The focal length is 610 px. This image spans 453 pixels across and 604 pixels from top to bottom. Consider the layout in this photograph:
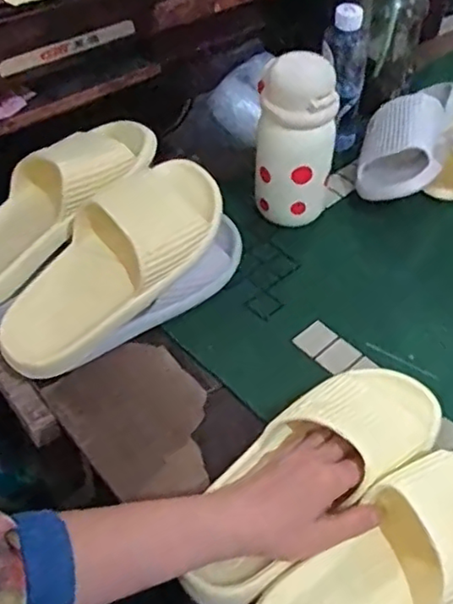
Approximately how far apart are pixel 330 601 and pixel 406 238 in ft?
1.324

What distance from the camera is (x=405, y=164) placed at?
711 mm

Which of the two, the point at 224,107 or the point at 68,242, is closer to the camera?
the point at 68,242

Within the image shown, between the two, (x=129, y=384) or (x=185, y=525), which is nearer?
(x=185, y=525)

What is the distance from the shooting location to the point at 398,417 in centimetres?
50.5

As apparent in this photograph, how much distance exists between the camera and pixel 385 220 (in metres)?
0.713

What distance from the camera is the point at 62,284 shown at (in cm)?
57.4

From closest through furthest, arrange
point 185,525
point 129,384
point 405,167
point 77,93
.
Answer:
point 185,525 < point 129,384 < point 77,93 < point 405,167

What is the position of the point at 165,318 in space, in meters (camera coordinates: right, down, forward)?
(-0.060, 0.016, 0.611)

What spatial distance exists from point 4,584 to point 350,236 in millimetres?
484

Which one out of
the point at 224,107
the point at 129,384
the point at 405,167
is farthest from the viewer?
the point at 224,107

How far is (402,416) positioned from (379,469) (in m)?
0.070

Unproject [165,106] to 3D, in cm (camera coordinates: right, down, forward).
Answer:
(-7.8, -25.0, 78.4)

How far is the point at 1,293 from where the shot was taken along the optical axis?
593 mm

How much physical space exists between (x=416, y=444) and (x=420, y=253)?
0.841 feet

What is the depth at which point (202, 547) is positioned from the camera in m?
0.426

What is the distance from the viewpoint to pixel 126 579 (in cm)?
41.3

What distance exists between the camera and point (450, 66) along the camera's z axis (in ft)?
3.263

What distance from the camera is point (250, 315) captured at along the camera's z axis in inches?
24.76

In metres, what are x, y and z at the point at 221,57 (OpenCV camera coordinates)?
(-0.006, -0.303, 0.753)

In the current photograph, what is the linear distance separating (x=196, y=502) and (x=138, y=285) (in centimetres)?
20.2

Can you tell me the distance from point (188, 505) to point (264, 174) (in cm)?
37.3

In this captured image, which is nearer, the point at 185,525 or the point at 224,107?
the point at 185,525
